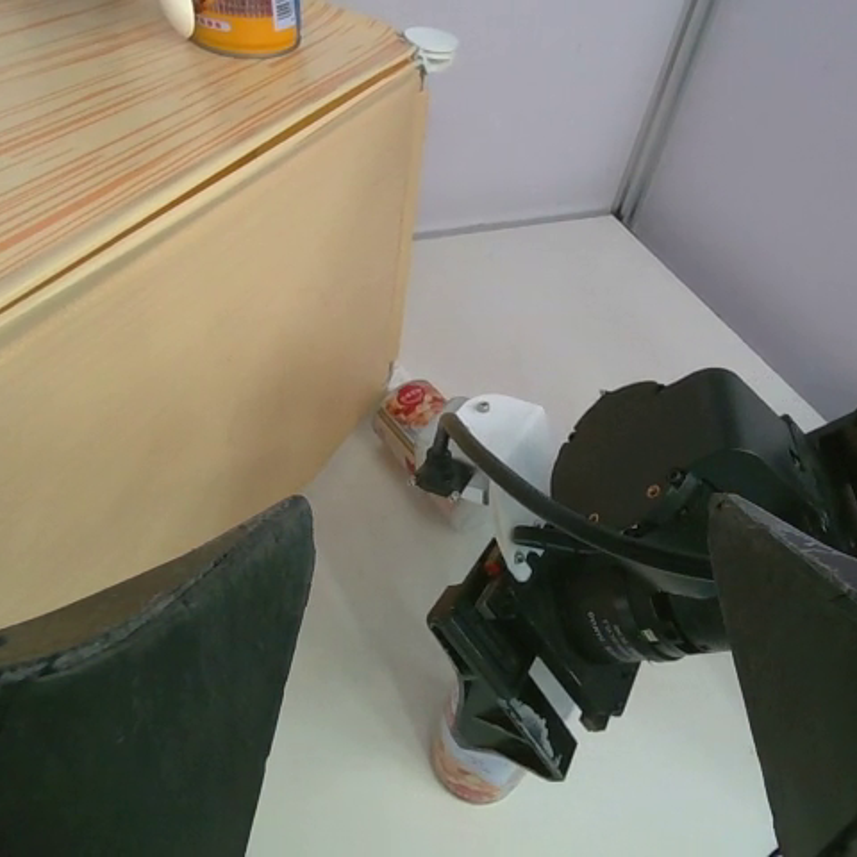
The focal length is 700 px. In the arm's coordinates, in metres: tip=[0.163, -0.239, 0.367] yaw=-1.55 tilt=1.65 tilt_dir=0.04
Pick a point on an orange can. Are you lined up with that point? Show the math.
Orange can: at (238, 27)
Where the gripper would land, going straight down: below the picture
Offset right in the picture: about -0.148 m
Offset up in the picture: about 0.331 m
Picture right, in the arm's axes = (cos(yaw), sin(yaw)) = (cos(-1.55), sin(-1.55)) = (0.021, -1.000)
Picture up, in the arm's axes = (-sin(yaw), cos(yaw)) = (1.000, 0.021)
Move = offset right * picture right + offset up * picture up = -0.148 * (0.021, -1.000) + 0.331 * (1.000, 0.021) = (0.328, 0.155) m
Goal = tip + move = (0.163, -0.239) + (0.328, 0.155) = (0.491, -0.084) m
Distance to move = sqrt(0.328^2 + 0.155^2) = 0.363 m
Lined up (within 0.02 m)? 0.363 >= 0.02, so no
